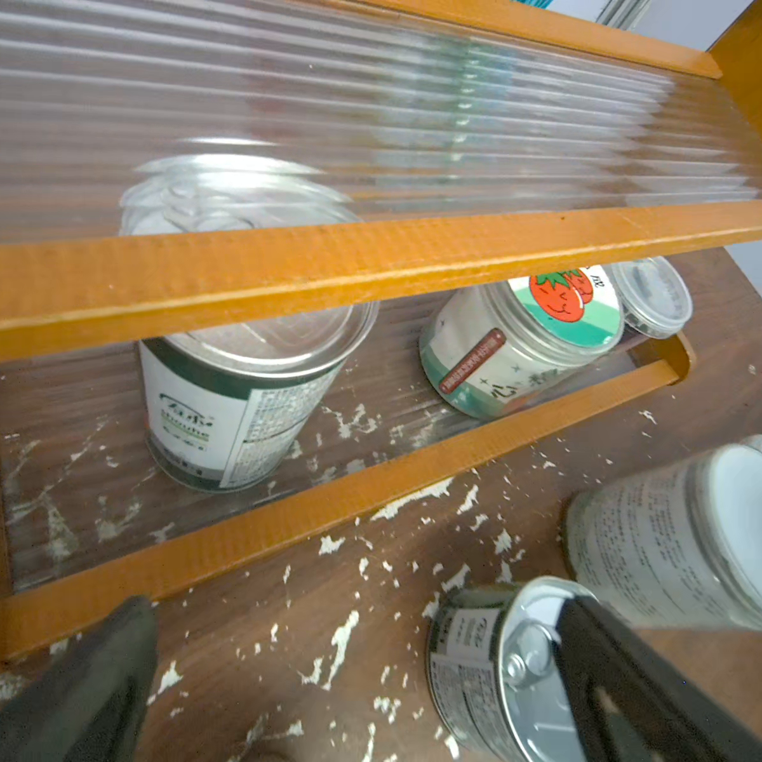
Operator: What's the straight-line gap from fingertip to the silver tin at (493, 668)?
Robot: 118 mm
